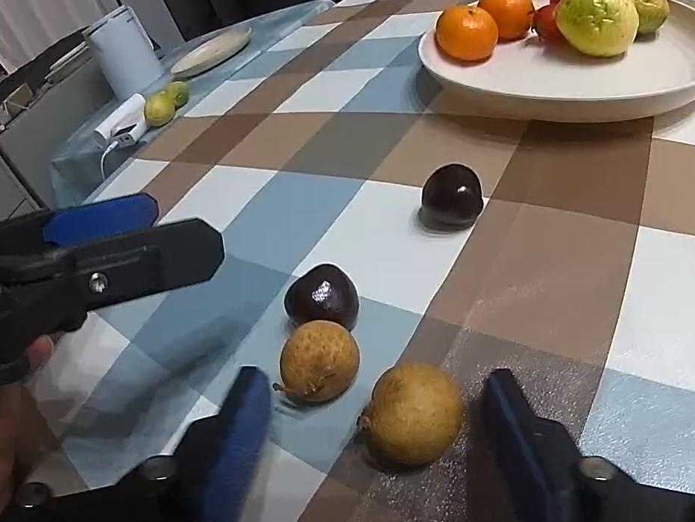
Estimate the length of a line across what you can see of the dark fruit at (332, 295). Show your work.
Actual span ≈ 2.5 cm
Opposite edges: (288, 291), (358, 298)
Span in the image = √((358 - 288)² + (298 - 291)²) = 70 px
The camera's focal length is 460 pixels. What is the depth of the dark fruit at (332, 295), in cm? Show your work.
Depth = focal length · actual span / span in the image = 460 · 2.5 / 70 = 16.4 cm
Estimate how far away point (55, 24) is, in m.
2.39
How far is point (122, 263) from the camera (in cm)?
11.0
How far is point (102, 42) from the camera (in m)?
0.87
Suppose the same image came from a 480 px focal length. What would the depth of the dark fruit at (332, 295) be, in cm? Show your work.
Depth = focal length · actual span / span in the image = 480 · 2.5 / 70 = 17.1 cm
